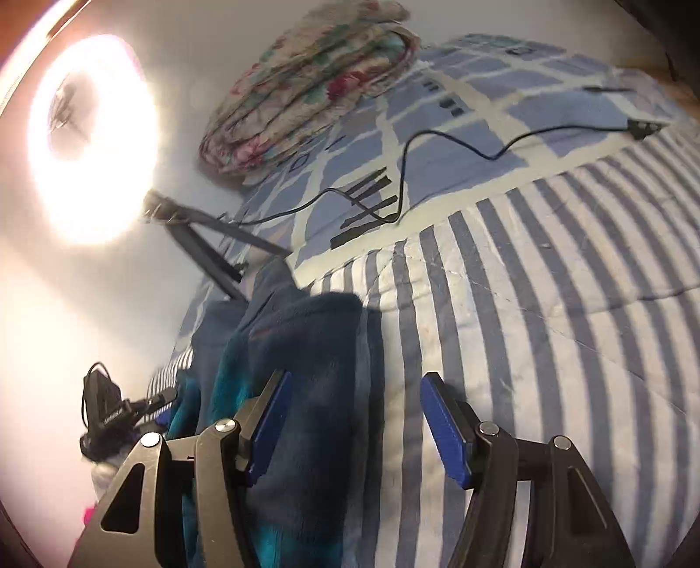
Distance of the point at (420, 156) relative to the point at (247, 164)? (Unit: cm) Approximately 65.2 centimetres.
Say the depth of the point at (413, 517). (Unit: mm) Its depth is about 91 millimetres.
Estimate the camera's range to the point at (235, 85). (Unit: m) Close to 0.554 metres.
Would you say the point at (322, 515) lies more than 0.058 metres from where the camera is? yes
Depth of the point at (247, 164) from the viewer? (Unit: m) It's 0.714 metres away.
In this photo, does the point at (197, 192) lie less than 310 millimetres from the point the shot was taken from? no
